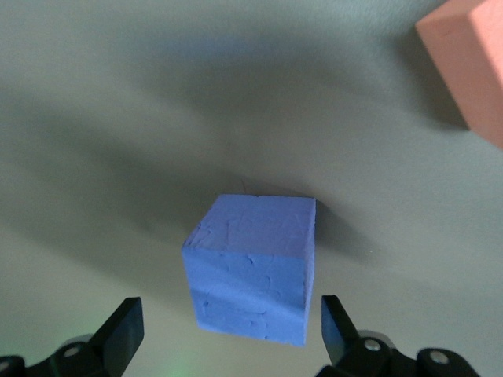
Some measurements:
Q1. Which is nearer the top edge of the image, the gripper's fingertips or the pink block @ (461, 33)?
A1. The pink block @ (461, 33).

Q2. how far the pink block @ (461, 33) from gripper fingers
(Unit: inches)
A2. 5.9 in.

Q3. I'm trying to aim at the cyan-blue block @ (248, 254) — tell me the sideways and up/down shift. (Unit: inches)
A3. Right: 0.3 in, then up: 1.2 in.

